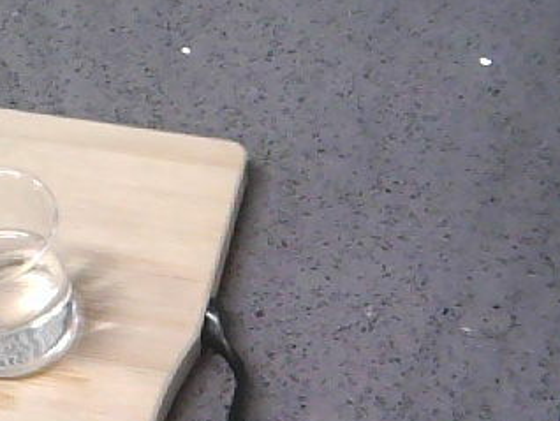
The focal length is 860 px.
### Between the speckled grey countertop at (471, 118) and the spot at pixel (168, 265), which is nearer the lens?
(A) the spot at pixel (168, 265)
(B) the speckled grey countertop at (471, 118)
(A) the spot at pixel (168, 265)

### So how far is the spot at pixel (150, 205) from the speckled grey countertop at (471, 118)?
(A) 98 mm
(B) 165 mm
(B) 165 mm

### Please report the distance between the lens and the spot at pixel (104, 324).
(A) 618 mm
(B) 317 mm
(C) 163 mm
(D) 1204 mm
(B) 317 mm

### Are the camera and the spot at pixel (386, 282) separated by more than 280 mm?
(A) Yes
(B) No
(A) Yes

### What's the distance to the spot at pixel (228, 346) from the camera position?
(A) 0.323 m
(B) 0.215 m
(A) 0.323 m

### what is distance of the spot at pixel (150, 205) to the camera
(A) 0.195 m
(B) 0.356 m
(B) 0.356 m

